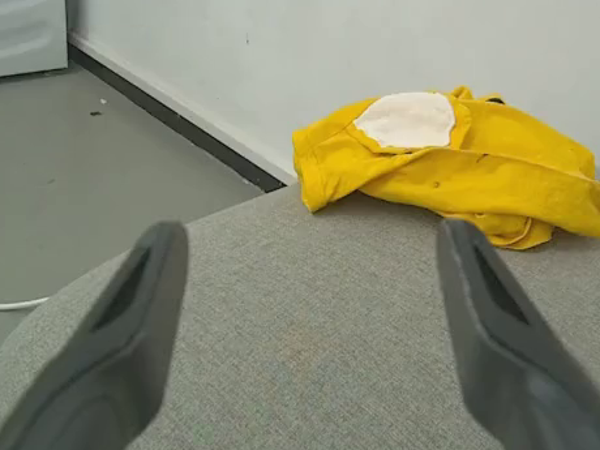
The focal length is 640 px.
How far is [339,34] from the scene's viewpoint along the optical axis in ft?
3.049

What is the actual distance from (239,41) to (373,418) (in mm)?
915

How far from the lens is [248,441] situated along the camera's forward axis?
302 mm

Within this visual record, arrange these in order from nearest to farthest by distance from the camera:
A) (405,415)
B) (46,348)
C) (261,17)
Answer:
(405,415), (46,348), (261,17)

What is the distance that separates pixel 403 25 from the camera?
0.837 meters

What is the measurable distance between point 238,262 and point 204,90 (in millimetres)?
895

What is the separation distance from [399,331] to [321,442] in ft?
0.251

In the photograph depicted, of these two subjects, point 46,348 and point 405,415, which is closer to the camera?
point 405,415

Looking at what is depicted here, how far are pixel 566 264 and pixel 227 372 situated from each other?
22.1 centimetres

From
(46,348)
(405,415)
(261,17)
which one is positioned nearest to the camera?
(405,415)

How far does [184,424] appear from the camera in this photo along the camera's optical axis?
0.312 m

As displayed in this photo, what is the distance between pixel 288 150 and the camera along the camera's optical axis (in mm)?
1098

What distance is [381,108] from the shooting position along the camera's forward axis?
0.465 meters

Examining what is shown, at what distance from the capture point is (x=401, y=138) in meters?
0.444

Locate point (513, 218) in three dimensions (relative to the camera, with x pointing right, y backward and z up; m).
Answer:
(0.136, -0.407, 0.004)

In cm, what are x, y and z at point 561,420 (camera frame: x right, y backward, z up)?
(2.8, -6.9, -2.1)

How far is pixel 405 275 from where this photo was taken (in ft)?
1.271

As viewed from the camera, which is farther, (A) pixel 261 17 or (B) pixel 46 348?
(A) pixel 261 17

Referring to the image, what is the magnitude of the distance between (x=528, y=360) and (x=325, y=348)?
0.883 feet

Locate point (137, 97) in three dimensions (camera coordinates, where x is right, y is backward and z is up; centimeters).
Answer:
(-36.4, -143.6, 28.6)

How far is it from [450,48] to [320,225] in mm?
459

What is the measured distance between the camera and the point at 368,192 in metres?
0.441
